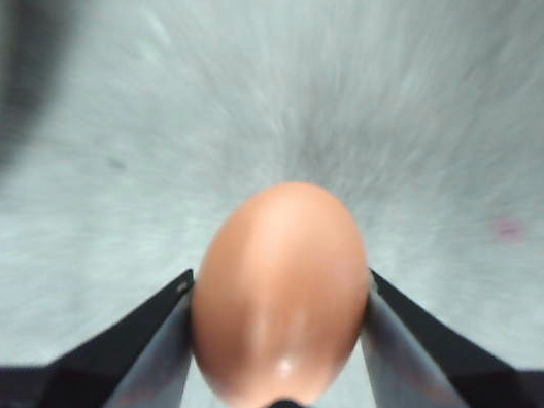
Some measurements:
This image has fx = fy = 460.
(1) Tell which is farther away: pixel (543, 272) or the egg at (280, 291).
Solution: pixel (543, 272)
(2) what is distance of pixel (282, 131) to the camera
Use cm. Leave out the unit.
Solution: 19.1
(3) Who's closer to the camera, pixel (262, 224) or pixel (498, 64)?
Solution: pixel (262, 224)
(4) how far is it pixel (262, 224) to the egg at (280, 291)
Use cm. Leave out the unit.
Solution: 1.7
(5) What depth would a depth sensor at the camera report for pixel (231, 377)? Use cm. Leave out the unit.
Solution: 9.8
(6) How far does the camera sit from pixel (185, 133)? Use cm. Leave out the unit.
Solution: 19.4
